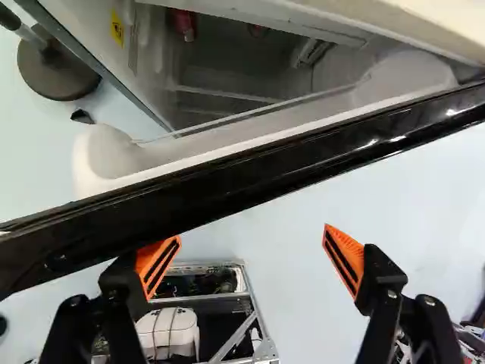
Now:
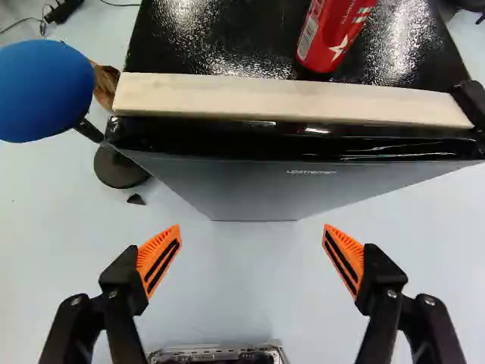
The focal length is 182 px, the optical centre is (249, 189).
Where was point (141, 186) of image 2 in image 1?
[87, 99]
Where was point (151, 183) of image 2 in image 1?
[103, 95]
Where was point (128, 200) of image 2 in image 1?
[72, 117]
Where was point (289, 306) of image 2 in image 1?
[254, 234]
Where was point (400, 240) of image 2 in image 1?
[364, 184]
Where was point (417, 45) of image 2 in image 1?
out of view
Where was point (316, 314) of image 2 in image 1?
[277, 241]
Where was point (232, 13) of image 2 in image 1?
out of view
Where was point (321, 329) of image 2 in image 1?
[279, 252]
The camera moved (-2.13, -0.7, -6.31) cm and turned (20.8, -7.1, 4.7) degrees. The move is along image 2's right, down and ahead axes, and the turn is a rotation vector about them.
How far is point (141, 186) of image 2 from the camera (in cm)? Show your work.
Match in image 1: (87, 99)
Lens distortion: small
Without the rotation = (87, 99) rotated by (-20.8, 7.1, -4.7) degrees = (132, 186)
Disparity in x = 132 - 141 = -9 px, too small to triangulate
Depth ≈ 96.5 cm
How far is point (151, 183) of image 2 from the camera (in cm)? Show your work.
Match in image 1: (103, 95)
Lens distortion: small
Without the rotation = (103, 95) rotated by (-20.8, 7.1, -4.7) degrees = (144, 181)
Disparity in x = 144 - 151 = -7 px, too small to triangulate
Depth ≈ 97.5 cm
